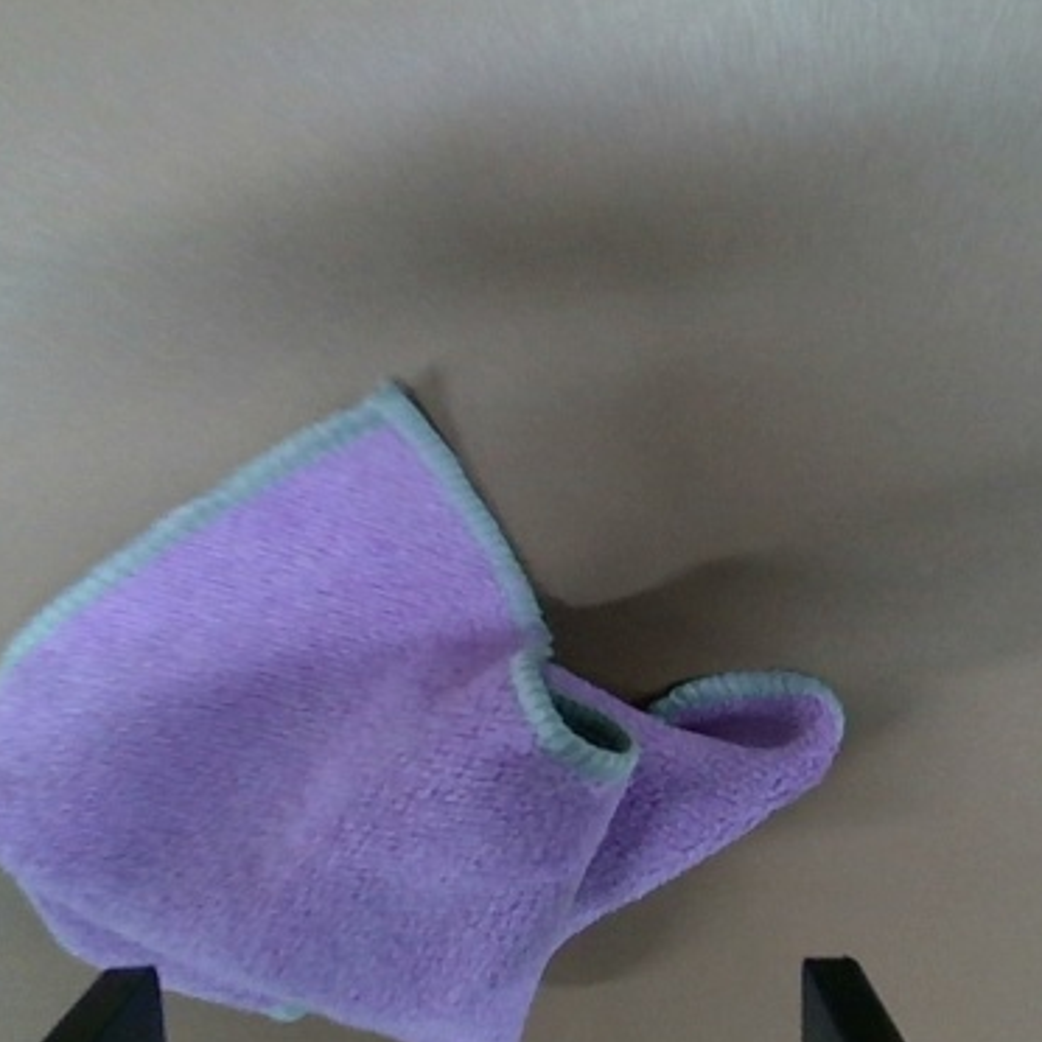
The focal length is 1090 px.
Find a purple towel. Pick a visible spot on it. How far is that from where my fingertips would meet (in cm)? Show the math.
Where the fingertips would meet: at (487, 976), depth ≈ 16.4 cm
Purple towel: at (287, 766), depth ≈ 22.4 cm
Ahead = object depth - fingertip depth = 22.4 - 16.4 = 6.0 cm
Right of the fingertips ≈ -4.5 cm
Down from the fingertips ≈ -2.1 cm
Straight-line distance = sqrt(ahead^2 + right^2 + down^2) = sqrt(6.0^2 + (-4.5)^2 + (-2.1)^2) = 7.8 cm
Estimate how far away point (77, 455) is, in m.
0.220
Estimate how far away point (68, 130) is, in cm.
19.4
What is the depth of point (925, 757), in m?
0.221
